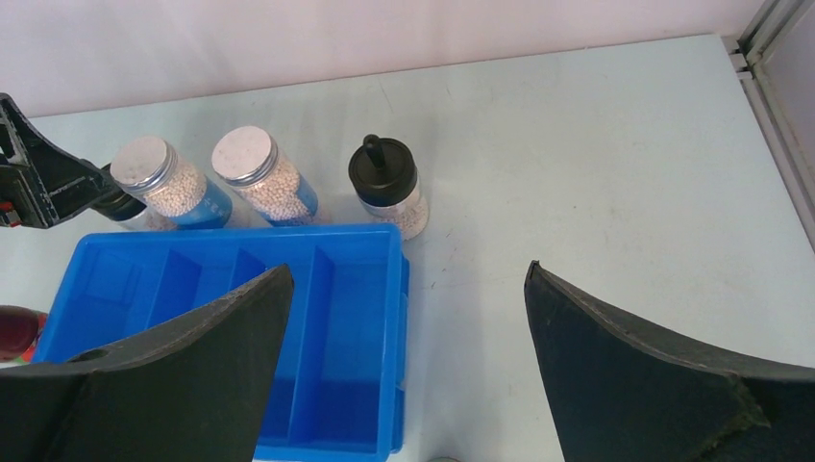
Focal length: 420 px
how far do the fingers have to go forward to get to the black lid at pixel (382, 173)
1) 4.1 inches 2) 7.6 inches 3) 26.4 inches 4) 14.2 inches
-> 2
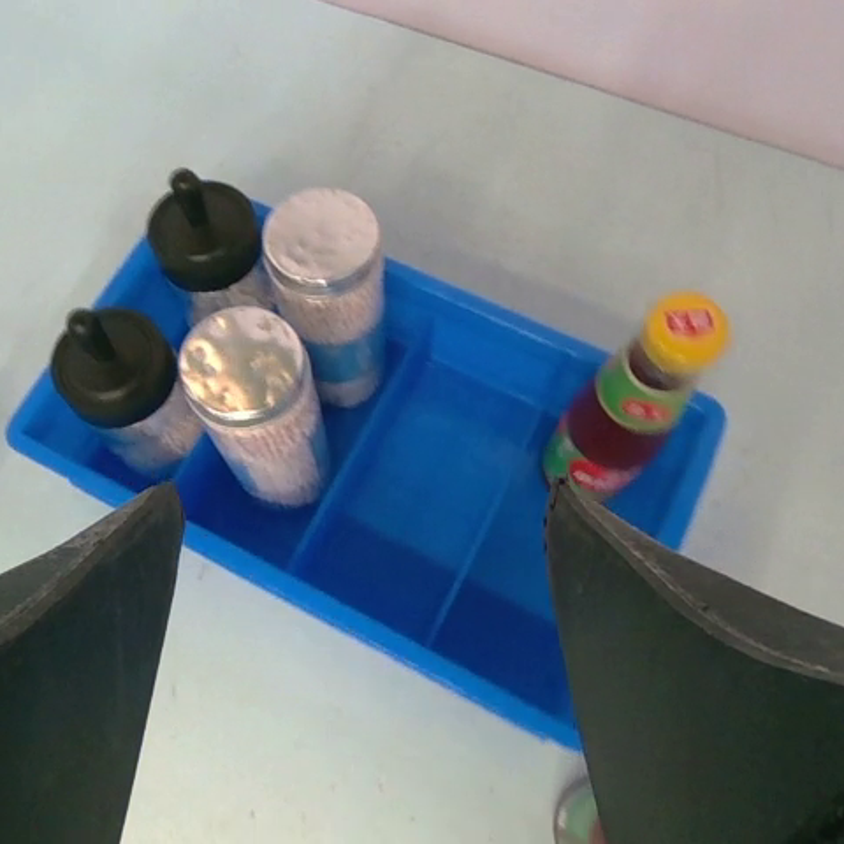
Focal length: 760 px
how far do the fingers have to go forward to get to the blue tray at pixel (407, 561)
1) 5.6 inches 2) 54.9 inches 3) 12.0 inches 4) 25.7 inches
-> 1
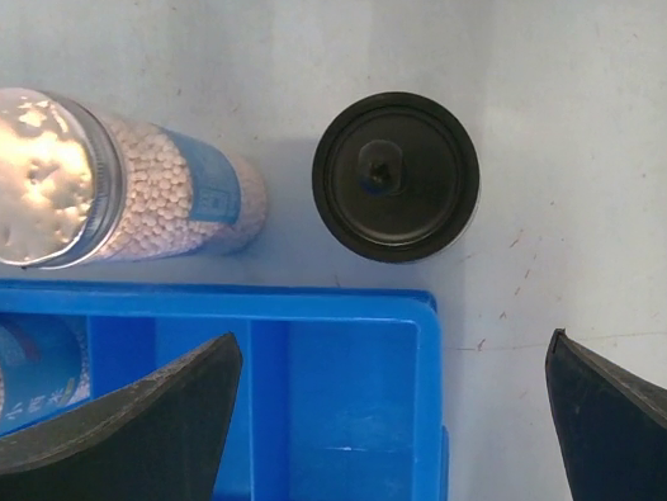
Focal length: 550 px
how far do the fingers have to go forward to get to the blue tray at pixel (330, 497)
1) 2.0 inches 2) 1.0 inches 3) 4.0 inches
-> 2
